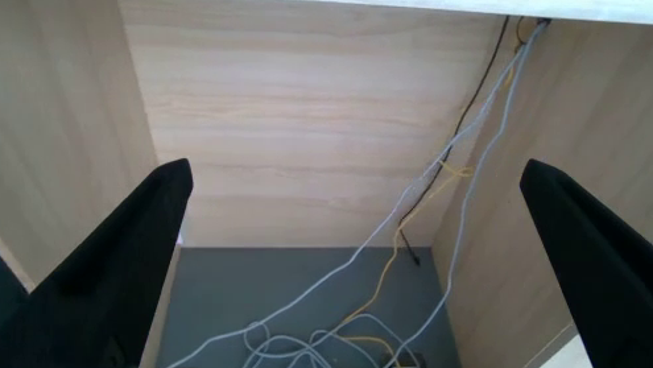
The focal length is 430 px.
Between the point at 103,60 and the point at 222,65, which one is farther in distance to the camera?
the point at 222,65

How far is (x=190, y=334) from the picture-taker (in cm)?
108.6

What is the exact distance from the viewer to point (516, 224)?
0.864 m

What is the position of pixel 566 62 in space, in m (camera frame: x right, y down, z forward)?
(0.396, -0.198, 0.731)

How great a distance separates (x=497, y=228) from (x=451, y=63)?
1.162 ft

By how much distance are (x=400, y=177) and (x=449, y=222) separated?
0.191m

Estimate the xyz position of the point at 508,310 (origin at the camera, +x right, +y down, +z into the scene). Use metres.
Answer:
(0.367, 0.256, 0.886)

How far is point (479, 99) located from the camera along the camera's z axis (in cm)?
93.5

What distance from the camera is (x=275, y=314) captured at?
113.5 centimetres

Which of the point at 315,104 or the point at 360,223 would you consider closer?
the point at 315,104

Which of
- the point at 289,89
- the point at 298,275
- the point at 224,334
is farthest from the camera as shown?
the point at 298,275

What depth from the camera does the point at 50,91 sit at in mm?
560

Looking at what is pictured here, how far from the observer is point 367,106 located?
37.08 inches

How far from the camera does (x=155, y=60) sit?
0.834 metres

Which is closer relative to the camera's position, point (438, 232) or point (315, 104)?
point (315, 104)

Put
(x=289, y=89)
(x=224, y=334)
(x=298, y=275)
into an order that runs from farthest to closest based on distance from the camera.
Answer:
(x=298, y=275), (x=224, y=334), (x=289, y=89)

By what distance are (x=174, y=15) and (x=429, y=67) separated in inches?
19.06

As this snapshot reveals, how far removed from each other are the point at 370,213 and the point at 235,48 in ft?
1.851

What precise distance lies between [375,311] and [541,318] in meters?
0.461

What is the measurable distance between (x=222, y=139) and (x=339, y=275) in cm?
49.9

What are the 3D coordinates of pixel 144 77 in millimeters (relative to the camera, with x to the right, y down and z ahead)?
(-345, -202, 857)

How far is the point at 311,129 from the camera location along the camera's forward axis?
3.201 ft

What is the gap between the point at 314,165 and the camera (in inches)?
41.40
